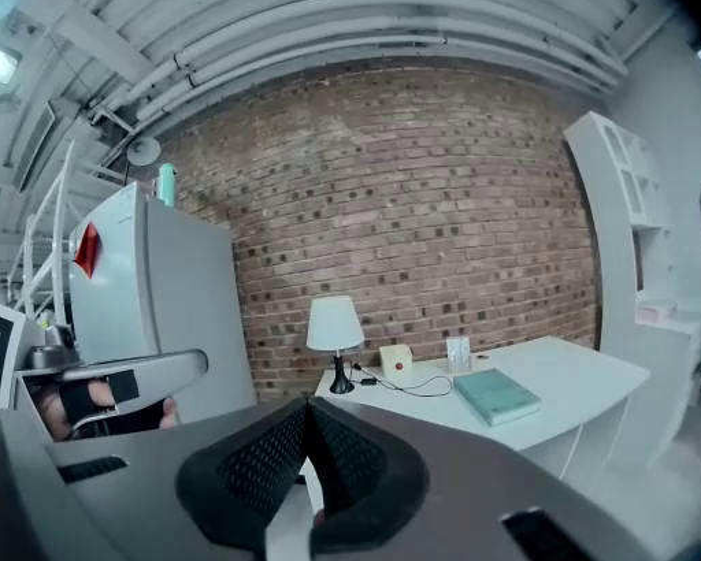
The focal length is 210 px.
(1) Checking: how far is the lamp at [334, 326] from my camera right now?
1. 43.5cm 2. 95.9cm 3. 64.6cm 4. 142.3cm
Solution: 3
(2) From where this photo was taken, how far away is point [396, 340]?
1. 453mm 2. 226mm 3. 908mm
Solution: 3
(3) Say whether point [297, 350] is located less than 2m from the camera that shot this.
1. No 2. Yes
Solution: 2
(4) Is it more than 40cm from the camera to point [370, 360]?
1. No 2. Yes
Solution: 2
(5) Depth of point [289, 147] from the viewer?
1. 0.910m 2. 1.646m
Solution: 1
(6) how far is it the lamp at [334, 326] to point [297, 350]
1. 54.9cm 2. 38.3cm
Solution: 2
